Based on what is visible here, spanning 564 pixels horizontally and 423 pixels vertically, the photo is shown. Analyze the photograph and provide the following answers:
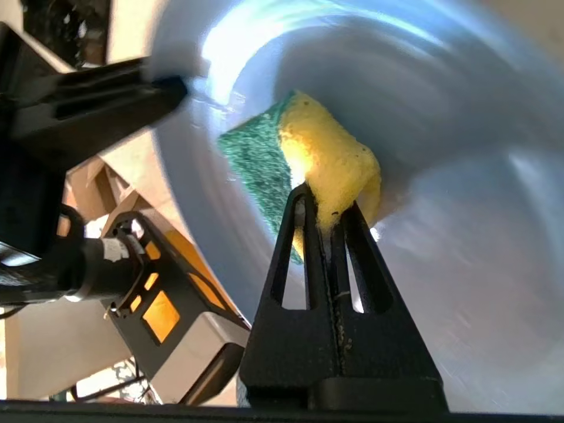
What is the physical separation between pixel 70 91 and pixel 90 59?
44.9 cm

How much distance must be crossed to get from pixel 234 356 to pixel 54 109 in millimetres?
373

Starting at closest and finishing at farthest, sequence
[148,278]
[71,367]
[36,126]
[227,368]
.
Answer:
[36,126] < [227,368] < [148,278] < [71,367]

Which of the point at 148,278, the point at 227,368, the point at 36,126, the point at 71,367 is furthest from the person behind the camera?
the point at 71,367

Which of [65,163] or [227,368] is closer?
[65,163]

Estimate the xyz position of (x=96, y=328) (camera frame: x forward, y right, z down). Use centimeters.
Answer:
(162.6, -79.7, 50.1)

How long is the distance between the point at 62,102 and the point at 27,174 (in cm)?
3.6

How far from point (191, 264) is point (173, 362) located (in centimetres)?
13.0

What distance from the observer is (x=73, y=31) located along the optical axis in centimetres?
55.9

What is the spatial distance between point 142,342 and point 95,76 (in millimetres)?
455

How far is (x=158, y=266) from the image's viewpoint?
534mm

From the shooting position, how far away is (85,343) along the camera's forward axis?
5.097ft

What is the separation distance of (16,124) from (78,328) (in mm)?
1684

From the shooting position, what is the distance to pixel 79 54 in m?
0.556

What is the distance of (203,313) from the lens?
1.556 ft

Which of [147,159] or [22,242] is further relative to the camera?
[147,159]

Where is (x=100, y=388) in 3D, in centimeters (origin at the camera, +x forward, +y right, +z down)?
(179.1, -86.4, 83.8)

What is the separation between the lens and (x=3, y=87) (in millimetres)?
166

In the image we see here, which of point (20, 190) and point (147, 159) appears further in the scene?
point (147, 159)

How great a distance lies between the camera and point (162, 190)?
0.470 m

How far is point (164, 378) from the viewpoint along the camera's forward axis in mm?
493

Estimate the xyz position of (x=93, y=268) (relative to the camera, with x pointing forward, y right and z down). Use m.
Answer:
(0.482, -0.239, 0.073)

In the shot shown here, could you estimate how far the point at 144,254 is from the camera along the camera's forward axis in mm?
538
